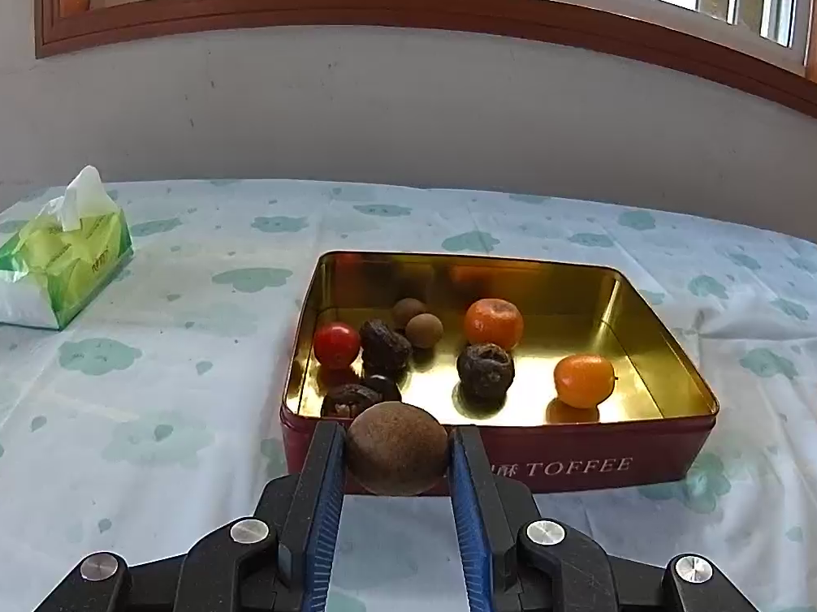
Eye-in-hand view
between the green tissue pack and the small brown round fruit at (x=394, y=440), the smaller one irl is the small brown round fruit.
In the camera's frame, moving the green tissue pack at (x=56, y=265) to where the small brown round fruit at (x=394, y=440) is takes 0.268 meters right, 0.064 meters down and 0.216 meters back.
